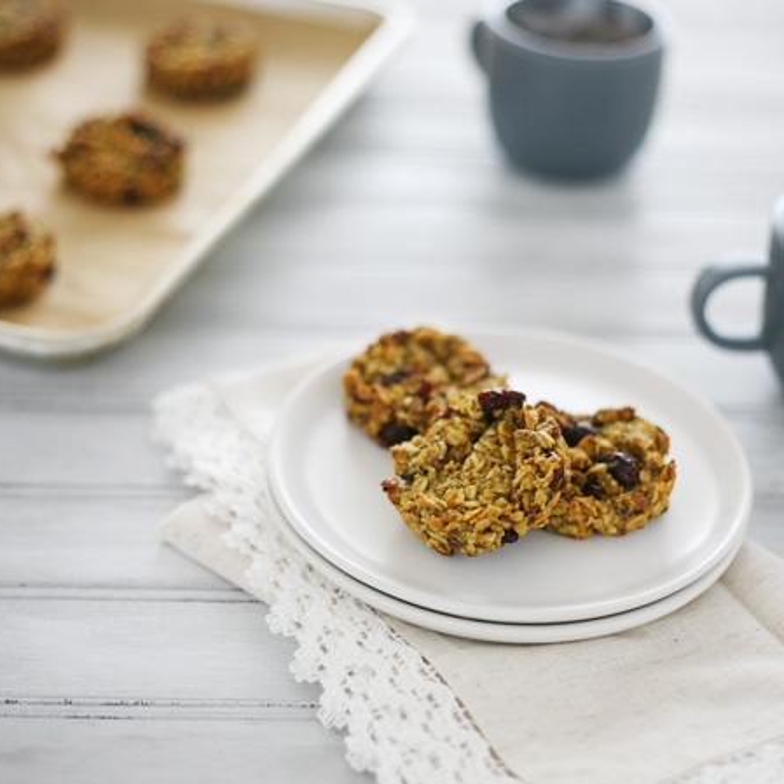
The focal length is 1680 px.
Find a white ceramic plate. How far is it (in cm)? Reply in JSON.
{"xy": [542, 559], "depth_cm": 57.7}
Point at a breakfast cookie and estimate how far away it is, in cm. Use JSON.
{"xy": [481, 474], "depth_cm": 57.4}
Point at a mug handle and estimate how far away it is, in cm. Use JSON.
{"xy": [711, 287], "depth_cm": 68.5}
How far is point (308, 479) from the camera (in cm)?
60.7
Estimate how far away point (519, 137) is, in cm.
85.6
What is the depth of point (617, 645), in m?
0.56
